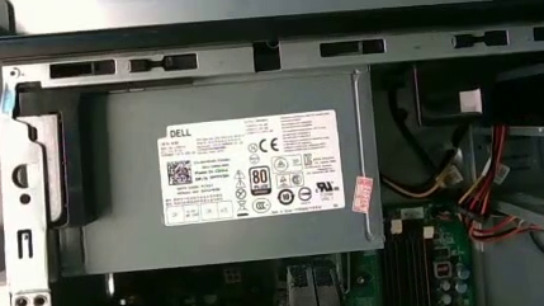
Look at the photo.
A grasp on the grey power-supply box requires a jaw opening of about 7.8 centimeters.
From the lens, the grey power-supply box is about 21.4 centimeters away.
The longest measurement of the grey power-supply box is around 12.0 centimeters.
